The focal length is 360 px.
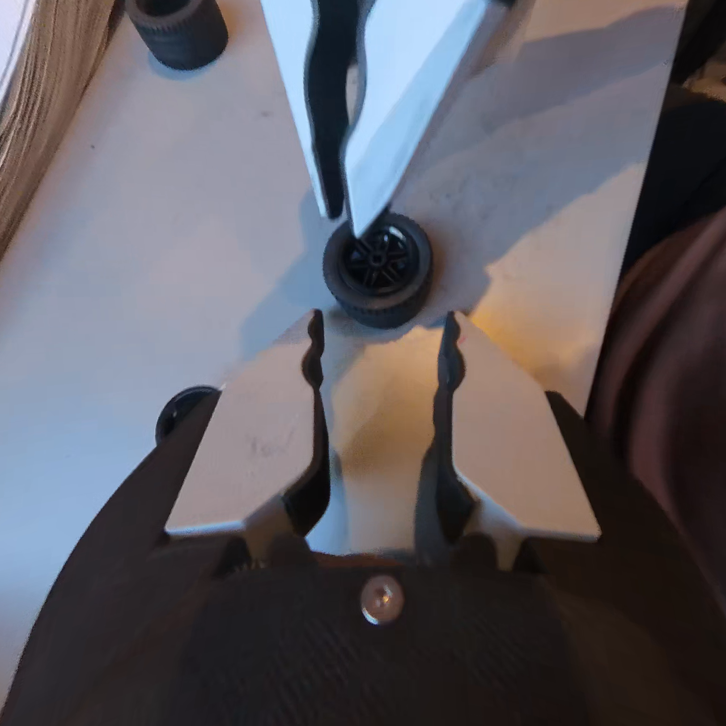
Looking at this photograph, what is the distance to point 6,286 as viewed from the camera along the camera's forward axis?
0.183 m

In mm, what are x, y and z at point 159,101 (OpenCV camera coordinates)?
(-108, -141, 195)

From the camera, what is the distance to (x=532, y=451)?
7.5cm

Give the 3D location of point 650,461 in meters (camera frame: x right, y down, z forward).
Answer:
(0.130, 0.044, 0.156)

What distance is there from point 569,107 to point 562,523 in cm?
19.5

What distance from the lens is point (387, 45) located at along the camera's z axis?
0.241 feet

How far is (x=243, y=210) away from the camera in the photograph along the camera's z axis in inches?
6.90

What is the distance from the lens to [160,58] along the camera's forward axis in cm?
19.3

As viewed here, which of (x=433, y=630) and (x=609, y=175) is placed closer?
(x=433, y=630)

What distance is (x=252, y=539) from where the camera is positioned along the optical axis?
6.6 centimetres

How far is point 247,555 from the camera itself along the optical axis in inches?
2.65

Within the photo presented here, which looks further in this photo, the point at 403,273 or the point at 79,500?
the point at 79,500

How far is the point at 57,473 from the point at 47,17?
8.48 inches

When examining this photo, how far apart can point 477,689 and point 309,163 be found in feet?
0.389

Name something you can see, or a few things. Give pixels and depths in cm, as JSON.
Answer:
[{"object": "open instruction booklet", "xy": [26, 58], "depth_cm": 17.5}, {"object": "empty black tyre", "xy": [175, 25], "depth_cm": 17.5}, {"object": "white table", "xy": [142, 244], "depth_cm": 17.8}, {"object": "spoked hub", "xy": [377, 269], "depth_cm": 13.6}]

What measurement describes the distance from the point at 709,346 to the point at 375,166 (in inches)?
6.40

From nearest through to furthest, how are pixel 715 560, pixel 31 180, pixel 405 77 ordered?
pixel 405 77 < pixel 715 560 < pixel 31 180

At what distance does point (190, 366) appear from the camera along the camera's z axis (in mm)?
163
